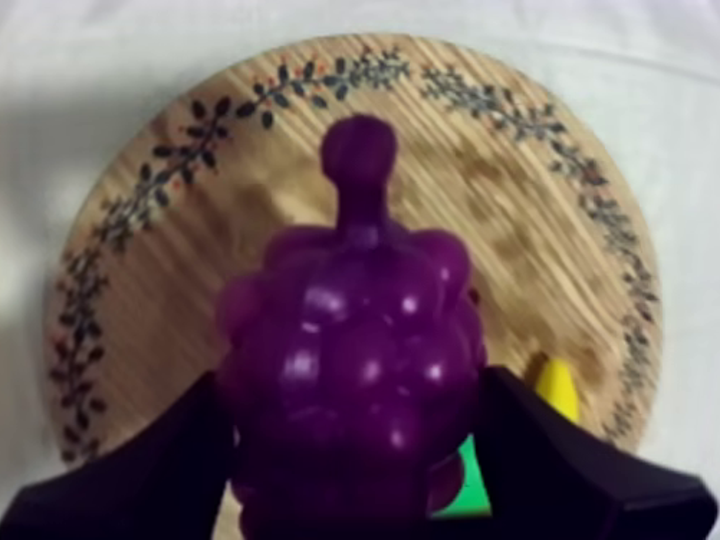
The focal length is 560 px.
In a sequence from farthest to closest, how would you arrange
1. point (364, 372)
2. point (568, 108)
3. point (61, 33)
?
point (568, 108) > point (61, 33) > point (364, 372)

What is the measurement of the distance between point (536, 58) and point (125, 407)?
0.272 m

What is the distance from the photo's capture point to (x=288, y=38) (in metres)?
0.241

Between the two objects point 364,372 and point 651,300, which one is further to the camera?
point 651,300

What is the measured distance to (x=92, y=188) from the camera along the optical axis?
22.2 centimetres

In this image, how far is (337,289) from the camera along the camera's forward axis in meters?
0.108

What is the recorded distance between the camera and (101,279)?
8.58 inches

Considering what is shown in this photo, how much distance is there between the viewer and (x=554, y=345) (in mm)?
286

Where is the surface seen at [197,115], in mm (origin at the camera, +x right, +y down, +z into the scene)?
(-69, -66, 223)

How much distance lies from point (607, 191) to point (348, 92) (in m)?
0.149

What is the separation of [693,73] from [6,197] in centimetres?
41.2

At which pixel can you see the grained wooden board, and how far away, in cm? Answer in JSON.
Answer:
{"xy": [167, 201], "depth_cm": 22.4}

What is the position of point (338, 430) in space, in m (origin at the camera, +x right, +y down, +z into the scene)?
(-0.004, 0.032, 0.107)

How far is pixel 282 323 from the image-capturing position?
0.108m

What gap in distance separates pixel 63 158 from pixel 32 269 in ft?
0.169

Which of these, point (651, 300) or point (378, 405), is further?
point (651, 300)

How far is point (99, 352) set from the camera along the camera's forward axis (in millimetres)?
220

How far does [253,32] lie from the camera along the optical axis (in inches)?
9.30
